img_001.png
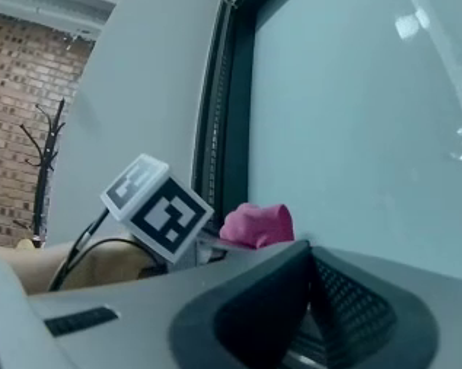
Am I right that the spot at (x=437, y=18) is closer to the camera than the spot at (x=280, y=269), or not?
nope
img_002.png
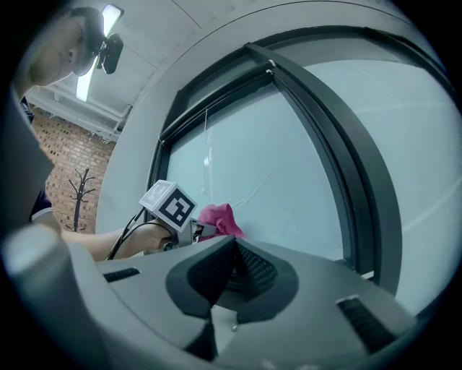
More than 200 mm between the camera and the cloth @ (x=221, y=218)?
yep
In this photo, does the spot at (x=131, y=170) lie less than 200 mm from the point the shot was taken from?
nope
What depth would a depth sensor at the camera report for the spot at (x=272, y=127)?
approximately 354 mm
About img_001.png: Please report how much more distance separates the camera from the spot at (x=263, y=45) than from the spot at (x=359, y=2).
approximately 242 mm
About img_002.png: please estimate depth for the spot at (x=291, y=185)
approximately 280 mm
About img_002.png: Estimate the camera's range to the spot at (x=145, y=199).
approximately 168 mm
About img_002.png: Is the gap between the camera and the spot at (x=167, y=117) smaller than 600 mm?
nope
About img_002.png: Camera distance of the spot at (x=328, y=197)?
approximately 223 mm
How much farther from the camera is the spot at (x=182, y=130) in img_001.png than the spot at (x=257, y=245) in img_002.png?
423 mm
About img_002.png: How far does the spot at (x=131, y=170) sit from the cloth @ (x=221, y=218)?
approximately 663 mm
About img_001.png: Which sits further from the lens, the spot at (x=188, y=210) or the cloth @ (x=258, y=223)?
the cloth @ (x=258, y=223)
